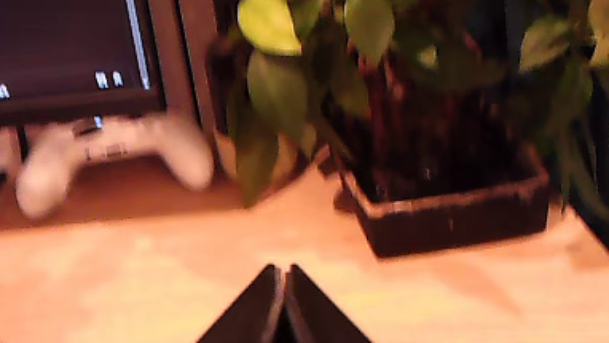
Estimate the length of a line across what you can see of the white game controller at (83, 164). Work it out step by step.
Physical size: about 15.3 cm
Edge pixels: (17, 176), (206, 143)
Size in pixels = sqrt((206 - 17)^2 + (176 - 143)^2) = 192 px
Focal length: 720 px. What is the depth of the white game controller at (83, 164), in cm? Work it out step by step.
Depth = focal length * physical size / size in pixels = 720 * 15.3 / 192 = 57.4 cm
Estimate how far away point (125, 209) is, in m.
0.58
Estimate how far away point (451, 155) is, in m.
0.54
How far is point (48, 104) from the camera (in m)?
0.46
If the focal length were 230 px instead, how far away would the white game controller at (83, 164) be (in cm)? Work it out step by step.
Depth = focal length * physical size / size in pixels = 230 * 15.3 / 192 = 18.3 cm
